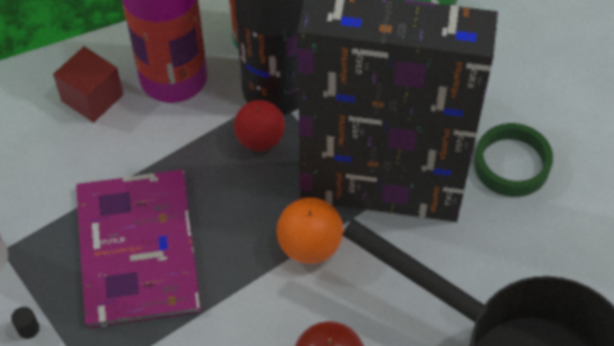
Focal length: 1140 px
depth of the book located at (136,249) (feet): 4.3
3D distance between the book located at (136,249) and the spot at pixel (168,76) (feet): 0.7
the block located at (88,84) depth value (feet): 4.6
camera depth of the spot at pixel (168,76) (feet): 4.6
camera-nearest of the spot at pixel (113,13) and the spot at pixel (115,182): spot at pixel (115,182)
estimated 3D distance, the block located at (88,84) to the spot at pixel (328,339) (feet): 1.5
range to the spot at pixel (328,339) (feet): 3.9
